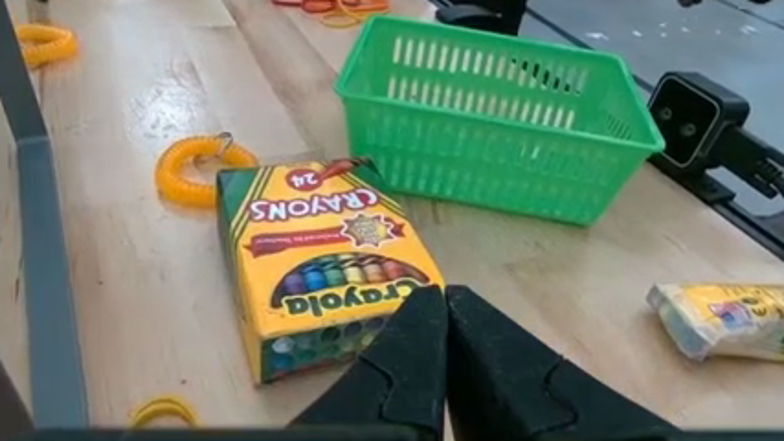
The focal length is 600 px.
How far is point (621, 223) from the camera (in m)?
0.32
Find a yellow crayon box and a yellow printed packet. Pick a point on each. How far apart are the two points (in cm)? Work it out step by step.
Yellow crayon box: at (327, 265), depth ≈ 22.2 cm
Yellow printed packet: at (781, 318), depth ≈ 23.8 cm
Offset across the image ≈ 18.2 cm
Depth offset = 23.8 - 22.2 = 1.6 cm
Straight-line distance = √(offset across the image² + depth offset²) = √(18.2² + 1.6²) = 18.3 cm
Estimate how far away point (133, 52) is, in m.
0.41
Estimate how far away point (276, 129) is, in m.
0.35
